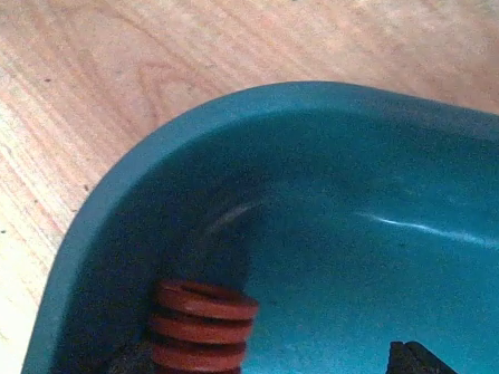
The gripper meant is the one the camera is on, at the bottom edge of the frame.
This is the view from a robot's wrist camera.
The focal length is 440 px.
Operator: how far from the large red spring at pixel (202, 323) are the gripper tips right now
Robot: ~1.0 in.
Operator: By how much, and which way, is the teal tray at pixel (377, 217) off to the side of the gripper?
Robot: 1.4 in right.
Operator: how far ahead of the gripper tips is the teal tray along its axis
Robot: ~2.1 in.
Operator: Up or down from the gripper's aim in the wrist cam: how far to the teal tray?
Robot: 0.4 in up.
